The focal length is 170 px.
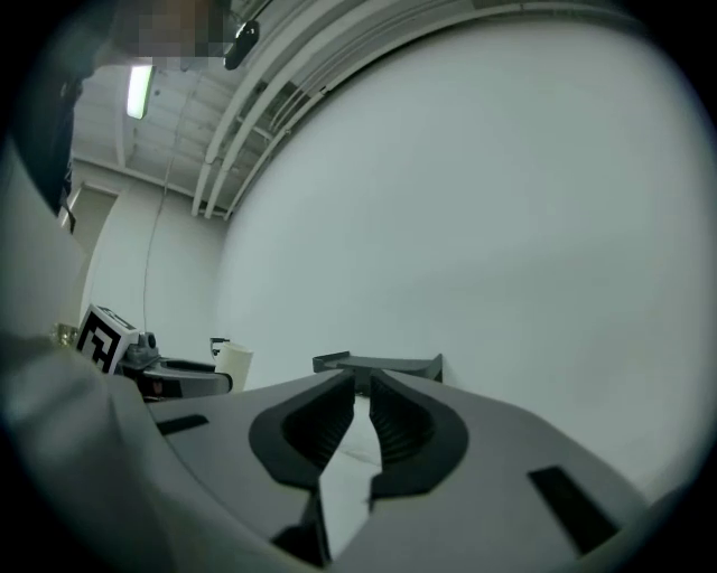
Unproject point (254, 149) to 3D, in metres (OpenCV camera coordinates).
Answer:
(-1.101, -1.422, 1.319)

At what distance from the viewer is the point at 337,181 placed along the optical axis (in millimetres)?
467

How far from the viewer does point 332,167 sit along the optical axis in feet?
1.679

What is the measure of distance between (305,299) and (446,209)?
0.385 meters

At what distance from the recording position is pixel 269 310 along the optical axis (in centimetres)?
56.7

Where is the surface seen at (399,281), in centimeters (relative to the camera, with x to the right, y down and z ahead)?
(6.7, -0.6, 28.4)

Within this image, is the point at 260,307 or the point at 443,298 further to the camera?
the point at 260,307

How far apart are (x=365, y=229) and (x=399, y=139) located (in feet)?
0.895

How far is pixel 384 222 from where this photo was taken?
12.93 inches

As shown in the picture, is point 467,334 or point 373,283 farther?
point 373,283

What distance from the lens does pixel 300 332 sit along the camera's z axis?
42.7cm

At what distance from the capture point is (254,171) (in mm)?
1234

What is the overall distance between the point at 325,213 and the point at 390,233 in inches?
9.71

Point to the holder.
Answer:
(380, 363)

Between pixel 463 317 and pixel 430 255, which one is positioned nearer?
pixel 463 317

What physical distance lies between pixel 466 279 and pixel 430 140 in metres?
0.326

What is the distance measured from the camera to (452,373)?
0.659 feet

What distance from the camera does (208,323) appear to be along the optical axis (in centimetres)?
155.1
